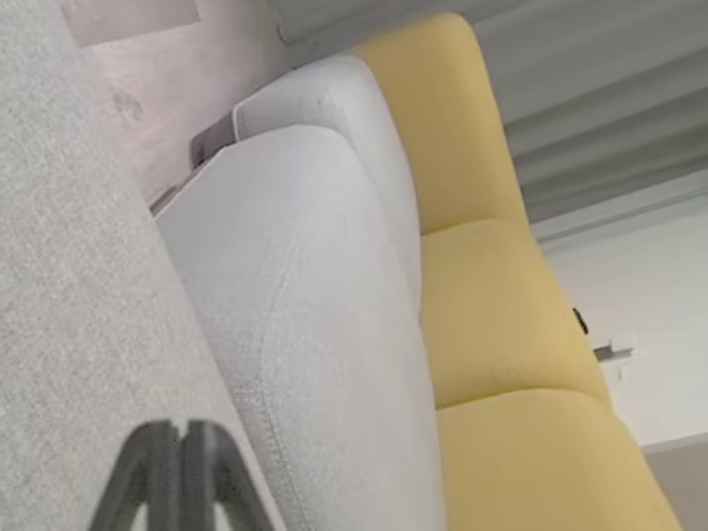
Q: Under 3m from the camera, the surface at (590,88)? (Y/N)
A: N
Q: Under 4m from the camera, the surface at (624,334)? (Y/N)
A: Y
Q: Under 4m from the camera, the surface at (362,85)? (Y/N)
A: Y
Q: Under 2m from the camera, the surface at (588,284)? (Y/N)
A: N
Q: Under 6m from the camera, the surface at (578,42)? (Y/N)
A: Y
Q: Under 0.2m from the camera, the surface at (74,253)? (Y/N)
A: N
